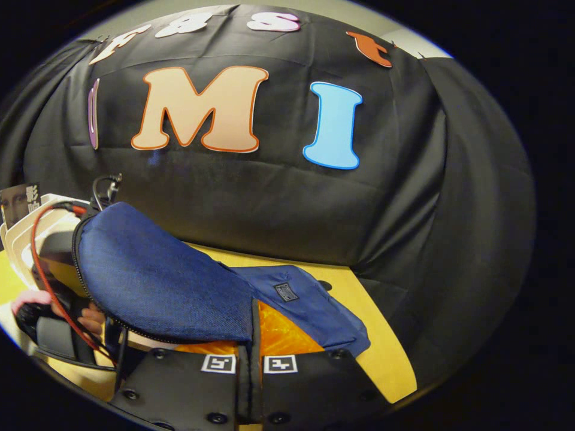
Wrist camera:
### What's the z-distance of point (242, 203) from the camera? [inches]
Around 21.4 inches.

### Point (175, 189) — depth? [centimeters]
Somewhere near 50.5 centimeters.

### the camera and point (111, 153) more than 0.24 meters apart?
yes

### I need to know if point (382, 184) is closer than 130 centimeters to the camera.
yes

